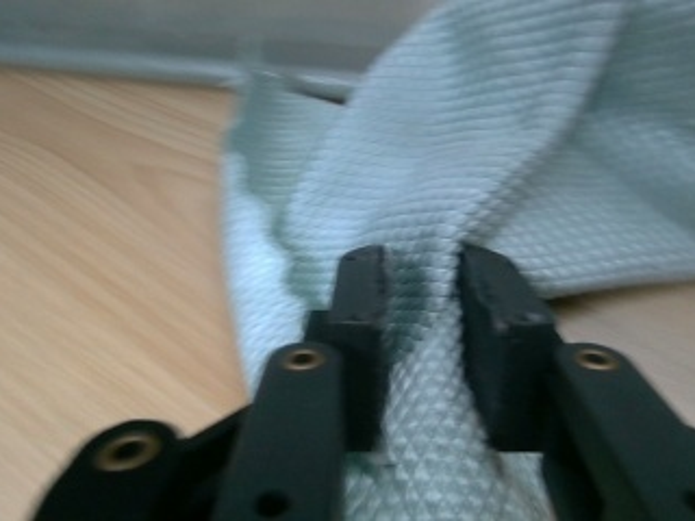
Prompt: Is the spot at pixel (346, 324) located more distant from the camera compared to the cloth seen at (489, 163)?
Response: Nope.

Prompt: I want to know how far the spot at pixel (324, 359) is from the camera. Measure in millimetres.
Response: I'd estimate 70 mm.

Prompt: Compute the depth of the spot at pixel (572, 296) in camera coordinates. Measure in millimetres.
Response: Around 104 mm.

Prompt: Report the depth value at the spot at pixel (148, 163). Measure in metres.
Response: 0.173 m, roughly.

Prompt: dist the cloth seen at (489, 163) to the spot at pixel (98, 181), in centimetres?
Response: Close to 13.8 cm.

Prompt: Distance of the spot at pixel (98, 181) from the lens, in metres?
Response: It's about 0.174 m away.

